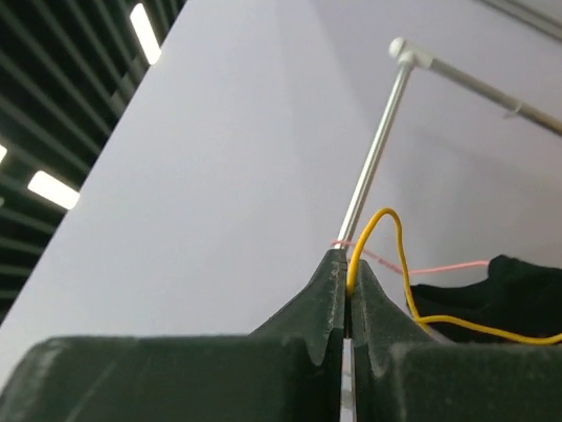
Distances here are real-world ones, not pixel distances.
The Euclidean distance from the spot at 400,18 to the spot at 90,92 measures 2.480m.
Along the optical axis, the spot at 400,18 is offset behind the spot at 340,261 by 0.712m.
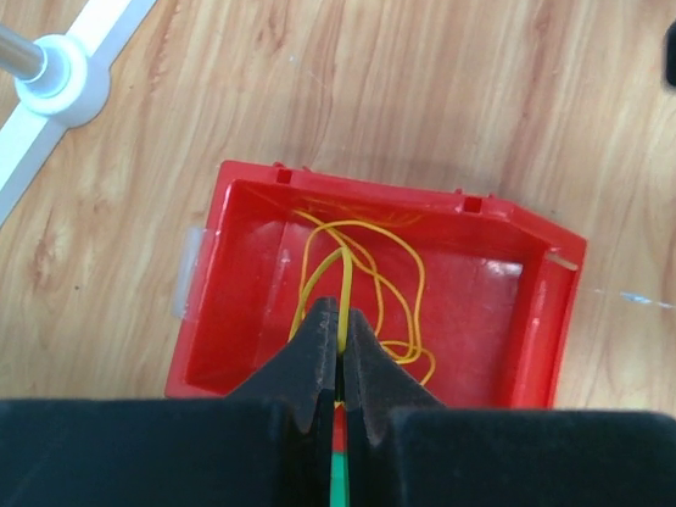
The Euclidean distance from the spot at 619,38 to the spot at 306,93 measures 0.186m.
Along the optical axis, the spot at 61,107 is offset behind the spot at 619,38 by 0.061m.
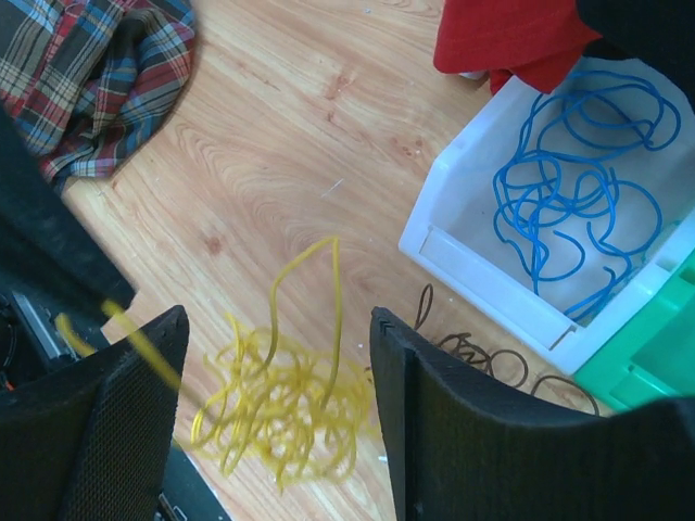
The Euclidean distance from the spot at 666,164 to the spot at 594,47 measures 0.117m.
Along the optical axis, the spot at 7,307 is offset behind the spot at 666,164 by 0.070m.
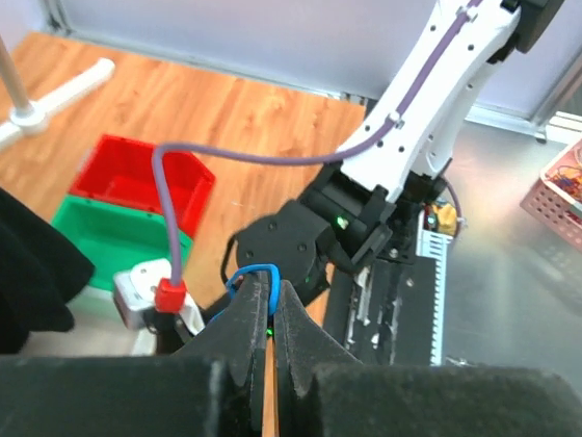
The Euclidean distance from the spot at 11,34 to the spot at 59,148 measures 0.309m.
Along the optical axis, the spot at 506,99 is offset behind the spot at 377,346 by 0.259m.
